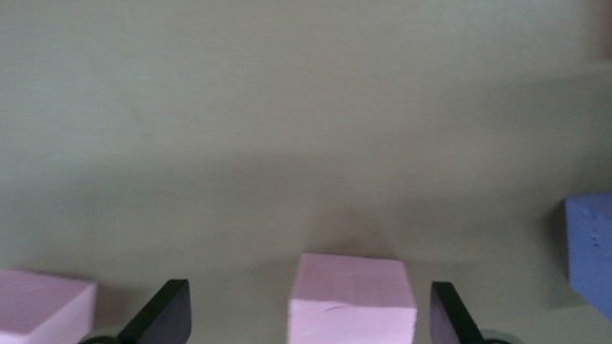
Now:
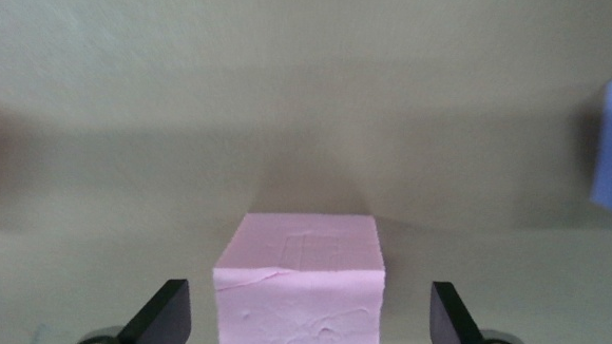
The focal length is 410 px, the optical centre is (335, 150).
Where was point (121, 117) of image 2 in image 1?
[203, 278]
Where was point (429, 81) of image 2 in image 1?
[426, 219]
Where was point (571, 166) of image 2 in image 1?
[547, 262]
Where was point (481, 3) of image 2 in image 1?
[455, 158]
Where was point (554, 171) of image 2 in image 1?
[535, 268]
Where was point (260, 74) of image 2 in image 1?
[299, 233]
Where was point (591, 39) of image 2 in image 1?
[543, 169]
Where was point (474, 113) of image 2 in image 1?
[464, 236]
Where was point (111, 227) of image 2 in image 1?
out of view
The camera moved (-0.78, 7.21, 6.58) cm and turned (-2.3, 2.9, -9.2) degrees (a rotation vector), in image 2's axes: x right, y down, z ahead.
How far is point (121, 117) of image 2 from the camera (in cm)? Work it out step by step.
Same point in image 1: (203, 278)
Lens distortion: small
With the camera's turn undone = (203, 278) rotated by (2.3, -2.9, 9.2) degrees = (164, 238)
Parallax in y = 238 − 117 = 121 px
Pixels from centre = 238 − 150 = 88 px
Depth = (focal length × move down − pixels from centre × move ahead) / parallax = (410 × 7.21 − 88 × 6.58) / 121 = (2956.1 − 579.04) / 121 = 2377.06 / 121 = 19.6 cm
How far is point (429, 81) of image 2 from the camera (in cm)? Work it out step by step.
Same point in image 1: (426, 219)
Lens distortion: small
With the camera's turn undone = (426, 219) rotated by (2.3, -2.9, 9.2) degrees = (393, 213)
Parallax in y = 213 − 81 = 132 px
Pixels from centre = 213 − 150 = 63 px
Depth = (focal length × move down − pixels from centre × move ahead) / parallax = (410 × 7.21 − 63 × 6.58) / 132 = (2956.1 − 414.54) / 132 = 2541.56 / 132 = 19.3 cm
